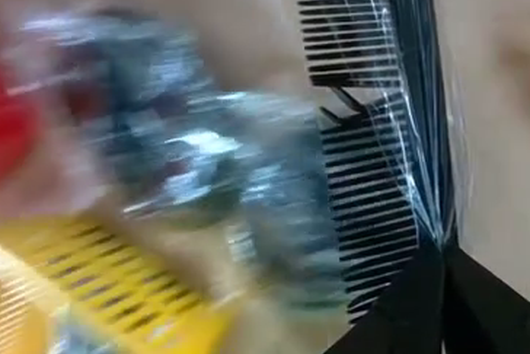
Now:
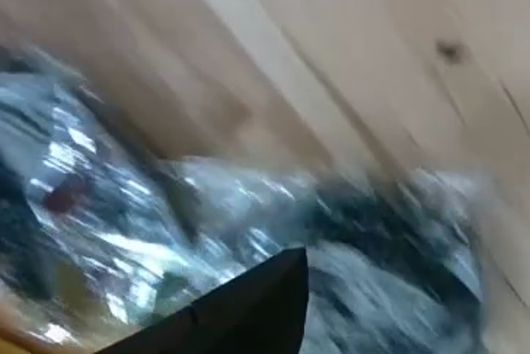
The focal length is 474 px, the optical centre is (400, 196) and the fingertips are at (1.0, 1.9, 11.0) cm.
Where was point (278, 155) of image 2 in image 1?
[294, 91]
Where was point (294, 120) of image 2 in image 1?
[308, 66]
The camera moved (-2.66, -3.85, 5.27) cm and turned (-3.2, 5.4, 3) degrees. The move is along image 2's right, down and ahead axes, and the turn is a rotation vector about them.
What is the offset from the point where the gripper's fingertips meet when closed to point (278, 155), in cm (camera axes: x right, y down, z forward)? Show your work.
Same point in image 1: (294, 91)
Lens distortion: small
With the camera's turn undone = (294, 91) rotated by (3.2, -5.4, -3) degrees = (238, 67)
Parallax in y = 67 - 155 = -88 px
Pixels from centre = 67 - 196 = -129 px
Depth = (focal length * move down - pixels from centre * move ahead) / parallax = (474 * (-3.85) - (-129) * 5.27) / (-88) = (-1824.9 - (-679.83)) / (-88) = -1145.07 / (-88) = 13.0 cm
Right of the camera = (x - centre x) * depth / focal length = (278 - 400) * 13.0 / 474 = -3.3 cm
Down from the camera = (y - centre y) * depth / focal length = (155 - 196) * 13.0 / 474 = -1.1 cm
From the fingertips = (right, down, depth) - fingertips = (-3.3, -1.1, 13.0) - (1.0, 1.9, 11.0) = (-4.3, -3.0, 2.0) cm
Is that point where the fingertips would close? no
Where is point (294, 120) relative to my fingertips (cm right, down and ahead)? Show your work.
Same point in image 1: (308, 66)
Lens distortion: small
With the camera's turn undone = (308, 66) rotated by (3.2, -5.4, -3) degrees = (251, 40)
Parallax in y = 40 - 120 = -80 px
Pixels from centre = 40 - 196 = -156 px
Depth = (focal length * move down - pixels from centre * move ahead) / parallax = (474 * (-3.85) - (-156) * 5.27) / (-80) = (-1824.9 - (-822.12)) / (-80) = -1002.78 / (-80) = 12.5 cm
Right of the camera = (x - centre x) * depth / focal length = (294 - 400) * 12.5 / 474 = -2.8 cm
Down from the camera = (y - centre y) * depth / focal length = (120 - 196) * 12.5 / 474 = -2.0 cm
From the fingertips = (right, down, depth) - fingertips = (-2.8, -2.0, 12.5) - (1.0, 1.9, 11.0) = (-3.8, -3.9, 1.5) cm
Is that point where the fingertips would close? no
